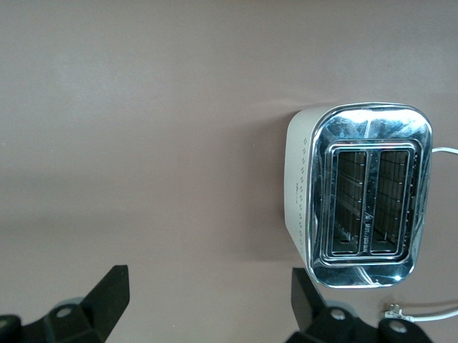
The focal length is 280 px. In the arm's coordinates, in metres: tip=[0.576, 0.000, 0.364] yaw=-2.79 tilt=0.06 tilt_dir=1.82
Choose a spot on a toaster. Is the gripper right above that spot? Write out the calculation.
Toaster: pixel (300, 194)
Going straight down, the gripper lands at: (224, 170)
Offset right in the picture ≈ 0.108 m
Offset up in the picture ≈ -0.011 m
Picture right, in the arm's axes = (cos(yaw), sin(yaw)) = (cos(-2.79), sin(-2.79)) = (-0.939, -0.344)
Picture up, in the arm's axes = (-sin(yaw), cos(yaw)) = (0.344, -0.939)
Move = offset right × picture right + offset up × picture up = 0.108 × (-0.939, -0.344) + (-0.011) × (0.344, -0.939) = (-0.105, -0.027) m
Goal = tip + move = (0.576, 0.000) + (-0.105, -0.027) = (0.471, -0.027) m
Distance to move = √((-0.105)² + (-0.027)²) = 0.108 m
Lined up (within 0.02 m)? 0.108 ≥ 0.02, so no
